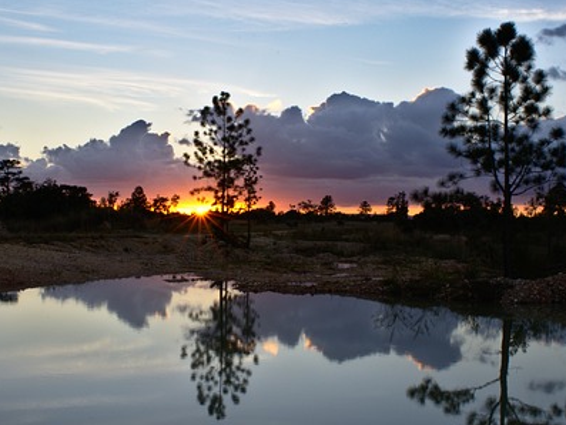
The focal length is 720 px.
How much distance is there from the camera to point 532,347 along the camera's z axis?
1371 cm

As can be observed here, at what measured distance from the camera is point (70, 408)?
8354 mm

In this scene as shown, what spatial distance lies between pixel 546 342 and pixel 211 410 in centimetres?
818

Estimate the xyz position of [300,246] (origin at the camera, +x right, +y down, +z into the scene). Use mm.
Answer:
(1037, 2080, 44302)

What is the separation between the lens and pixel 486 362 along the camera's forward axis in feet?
39.7

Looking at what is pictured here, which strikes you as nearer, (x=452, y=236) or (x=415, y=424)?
(x=415, y=424)

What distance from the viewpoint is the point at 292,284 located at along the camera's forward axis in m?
24.9

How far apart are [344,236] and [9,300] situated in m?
37.4

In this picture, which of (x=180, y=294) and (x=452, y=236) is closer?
(x=180, y=294)

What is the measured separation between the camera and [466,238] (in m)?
36.5

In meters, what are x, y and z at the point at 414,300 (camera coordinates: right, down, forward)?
(3.84, 2.59, 21.28)

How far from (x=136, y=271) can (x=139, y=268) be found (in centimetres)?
108

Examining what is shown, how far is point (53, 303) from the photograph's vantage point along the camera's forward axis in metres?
18.6

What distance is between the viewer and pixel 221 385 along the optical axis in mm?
9974

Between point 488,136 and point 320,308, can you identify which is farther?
point 488,136

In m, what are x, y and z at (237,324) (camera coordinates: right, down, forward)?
(-1.03, 2.52, 16.03)

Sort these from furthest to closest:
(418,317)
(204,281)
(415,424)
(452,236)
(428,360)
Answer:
(452,236) > (204,281) > (418,317) > (428,360) > (415,424)

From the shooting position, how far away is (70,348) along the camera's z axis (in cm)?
1226

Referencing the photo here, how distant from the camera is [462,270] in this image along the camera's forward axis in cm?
2612

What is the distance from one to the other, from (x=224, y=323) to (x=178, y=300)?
15.1 feet

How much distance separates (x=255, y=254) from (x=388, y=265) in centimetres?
866

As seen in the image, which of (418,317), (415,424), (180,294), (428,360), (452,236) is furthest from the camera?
(452,236)

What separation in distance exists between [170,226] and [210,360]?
151ft
